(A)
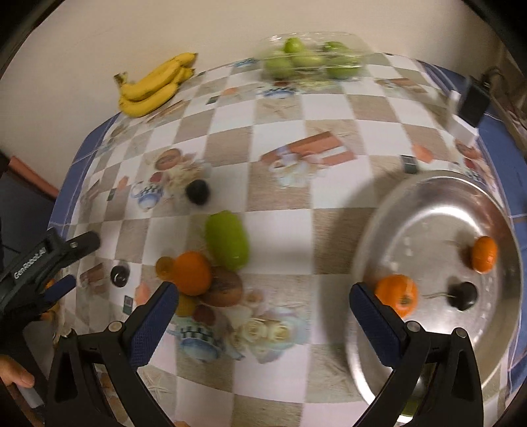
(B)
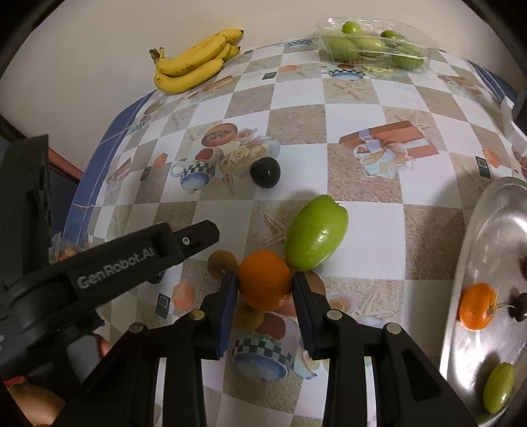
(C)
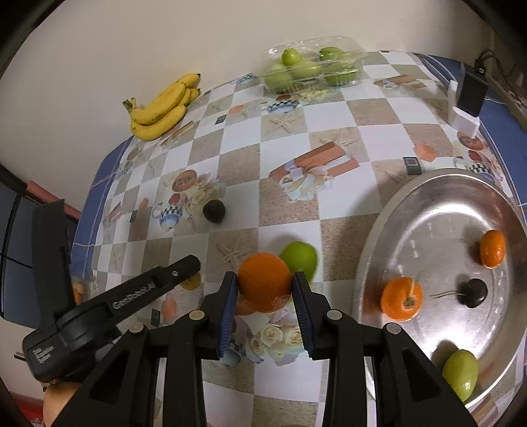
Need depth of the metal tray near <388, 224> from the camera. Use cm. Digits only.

14.2

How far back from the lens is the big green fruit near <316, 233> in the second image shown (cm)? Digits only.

12.0

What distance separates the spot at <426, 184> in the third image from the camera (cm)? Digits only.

13.5

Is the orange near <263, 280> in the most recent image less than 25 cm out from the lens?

Yes

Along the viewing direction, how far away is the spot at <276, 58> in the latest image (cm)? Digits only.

29.1

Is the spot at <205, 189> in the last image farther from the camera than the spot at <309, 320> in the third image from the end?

Yes

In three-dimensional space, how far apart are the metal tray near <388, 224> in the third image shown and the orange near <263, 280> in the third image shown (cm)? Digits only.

11.1

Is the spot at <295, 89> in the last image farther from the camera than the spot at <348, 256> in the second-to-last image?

Yes

